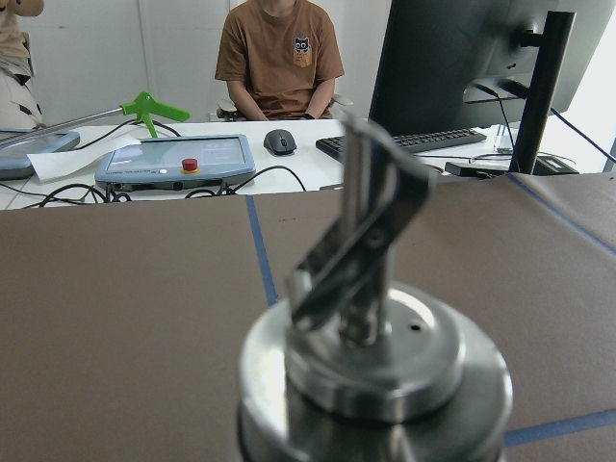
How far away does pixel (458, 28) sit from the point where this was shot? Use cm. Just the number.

67.3

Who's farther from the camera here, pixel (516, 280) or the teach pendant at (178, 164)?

teach pendant at (178, 164)

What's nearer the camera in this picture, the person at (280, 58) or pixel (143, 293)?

pixel (143, 293)

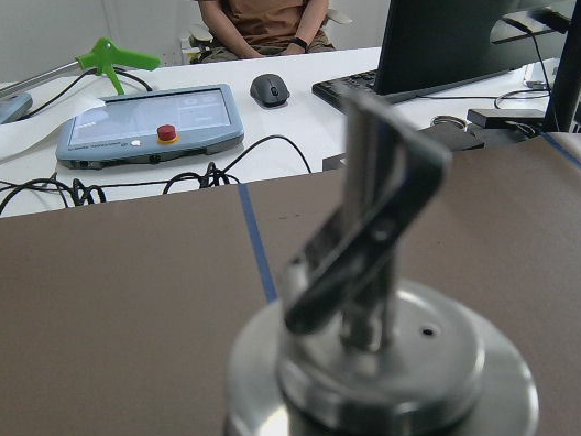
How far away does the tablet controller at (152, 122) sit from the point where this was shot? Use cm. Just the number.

88.3

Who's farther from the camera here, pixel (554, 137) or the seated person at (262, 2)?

seated person at (262, 2)

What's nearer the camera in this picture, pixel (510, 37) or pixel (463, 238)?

pixel (463, 238)

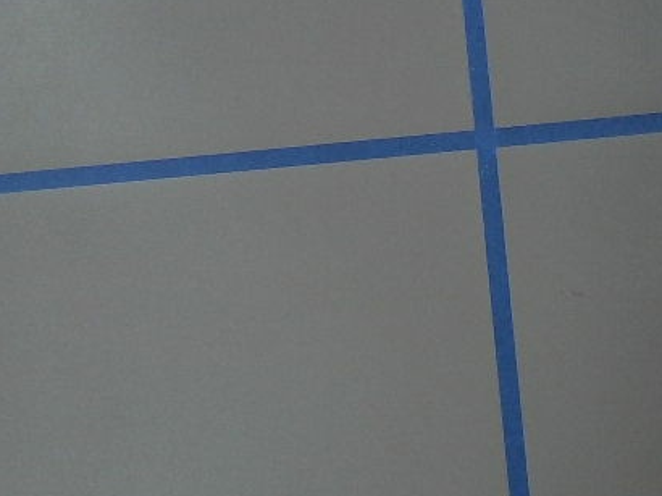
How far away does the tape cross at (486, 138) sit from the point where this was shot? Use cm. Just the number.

37.6

